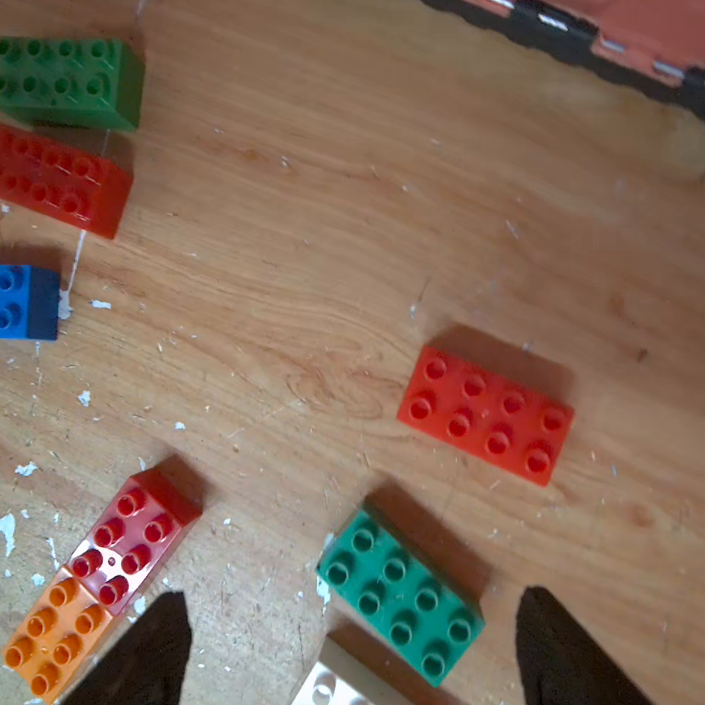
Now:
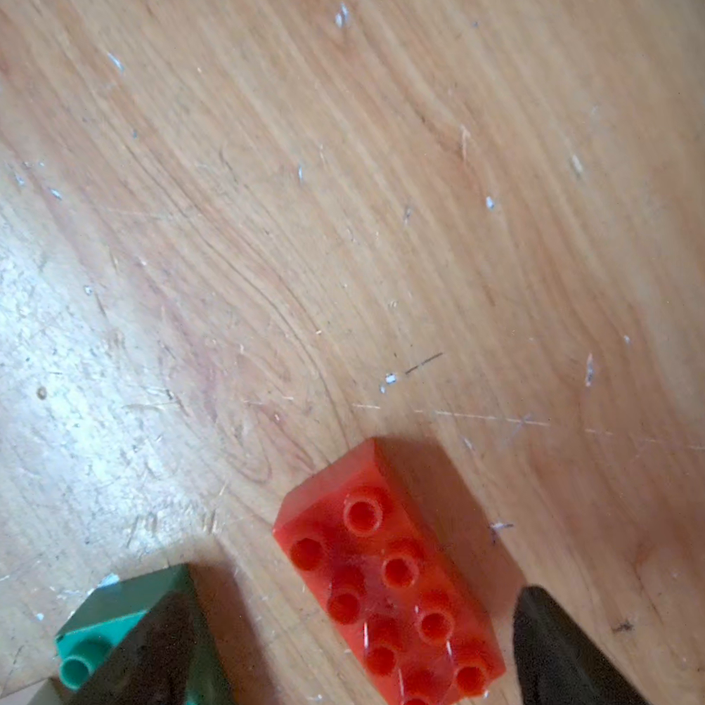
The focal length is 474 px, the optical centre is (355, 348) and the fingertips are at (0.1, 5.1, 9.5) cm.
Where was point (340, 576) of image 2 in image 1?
[446, 415]
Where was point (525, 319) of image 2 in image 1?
[460, 228]
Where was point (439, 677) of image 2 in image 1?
[538, 438]
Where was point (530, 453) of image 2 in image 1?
[514, 294]
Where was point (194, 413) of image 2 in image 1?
[321, 402]
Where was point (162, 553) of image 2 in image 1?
[349, 500]
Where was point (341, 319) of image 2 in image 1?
[369, 296]
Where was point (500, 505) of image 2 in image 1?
[518, 333]
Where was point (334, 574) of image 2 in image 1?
[442, 417]
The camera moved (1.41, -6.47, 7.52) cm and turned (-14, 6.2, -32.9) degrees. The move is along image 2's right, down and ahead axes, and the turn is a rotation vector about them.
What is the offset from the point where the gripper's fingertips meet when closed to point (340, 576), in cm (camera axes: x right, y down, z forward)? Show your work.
In image 1: (446, 415)
Lens distortion: small
Corrected for the turn = (446, 415) rotated by (14, -6.2, 32.9) degrees = (378, 328)
Parallax in y = 328 - 576 = -248 px
Pixels from centre = 328 - 348 = -20 px
Depth = (focal length * move down - pixels from centre * move ahead) / parallax = (474 * (-6.47) - (-20) * 7.52) / (-248) = (-3066.78 - (-150.4)) / (-248) = -2916.38 / (-248) = 11.8 cm
Right of the camera ≈ -0.4 cm
Down from the camera ≈ 5.3 cm
Offset = (right, down, depth) - fingertips = (-0.4, 5.3, 11.8) - (0.1, 5.1, 9.5) = (-0.5, 0.2, 2.3) cm
Between the fingers? no
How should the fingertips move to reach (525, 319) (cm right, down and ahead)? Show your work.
In image 1: (460, 228)
Lens distortion: small
Corrected for the turn = (460, 228) rotated by (14, -6.2, 32.9) degrees = (500, 175)
Parallax in y = 175 - 319 = -144 px
Pixels from centre = 175 - 348 = -173 px
Depth = (focal length * move down - pixels from centre * move ahead) / parallax = (474 * (-6.47) - (-173) * 7.52) / (-144) = (-3066.78 - (-1300.96)) / (-144) = -1765.82 / (-144) = 12.3 cm
Right of the camera = (x - centre x) * depth / focal length = (525 - 355) * 12.3 / 474 = 4.4 cm
Down from the camera = (y - centre y) * depth / focal length = (319 - 348) * 12.3 / 474 = -0.8 cm
Offset = (right, down, depth) - fingertips = (4.4, -0.8, 12.3) - (0.1, 5.1, 9.5) = (4.3, -5.9, 2.8) cm
Between the fingers? no
